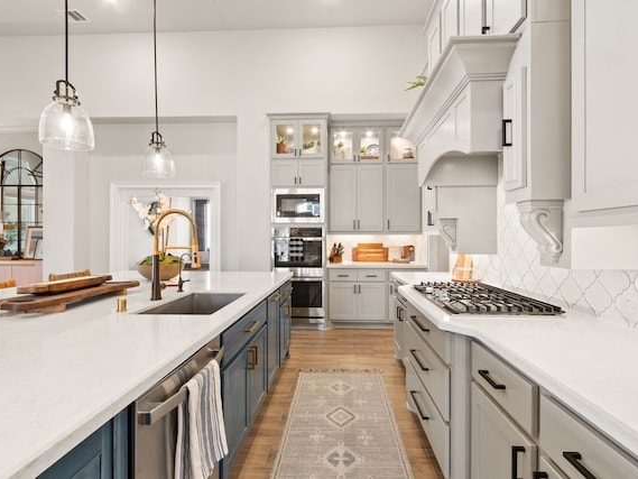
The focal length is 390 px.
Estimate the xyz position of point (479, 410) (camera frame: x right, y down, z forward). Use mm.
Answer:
(635, 674, 1515)

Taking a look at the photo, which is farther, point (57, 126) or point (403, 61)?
point (403, 61)

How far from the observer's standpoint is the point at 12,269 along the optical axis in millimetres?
5864

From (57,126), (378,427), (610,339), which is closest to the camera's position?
(610,339)

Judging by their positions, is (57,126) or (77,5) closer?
(57,126)

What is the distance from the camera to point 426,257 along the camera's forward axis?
4.95m

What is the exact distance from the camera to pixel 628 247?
1.41m

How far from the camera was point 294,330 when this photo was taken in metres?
5.01

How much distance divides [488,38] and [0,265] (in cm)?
698

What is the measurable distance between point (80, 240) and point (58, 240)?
25 centimetres

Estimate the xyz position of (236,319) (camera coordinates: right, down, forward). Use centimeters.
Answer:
(-38, 37, 178)

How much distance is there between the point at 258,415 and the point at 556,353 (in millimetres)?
2066

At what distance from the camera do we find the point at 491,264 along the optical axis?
2819 mm

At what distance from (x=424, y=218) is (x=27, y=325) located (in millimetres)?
3588

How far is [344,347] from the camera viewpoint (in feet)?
14.0

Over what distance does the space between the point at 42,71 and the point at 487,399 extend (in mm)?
6463

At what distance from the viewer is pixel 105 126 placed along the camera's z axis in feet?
18.4

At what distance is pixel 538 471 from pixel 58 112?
2551mm

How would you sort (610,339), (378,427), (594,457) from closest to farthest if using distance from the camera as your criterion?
1. (594,457)
2. (610,339)
3. (378,427)

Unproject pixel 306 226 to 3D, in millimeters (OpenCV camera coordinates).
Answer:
(-156, -174, 4977)

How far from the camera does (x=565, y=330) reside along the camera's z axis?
143 centimetres

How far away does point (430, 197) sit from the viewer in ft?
10.9

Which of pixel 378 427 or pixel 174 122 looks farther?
pixel 174 122
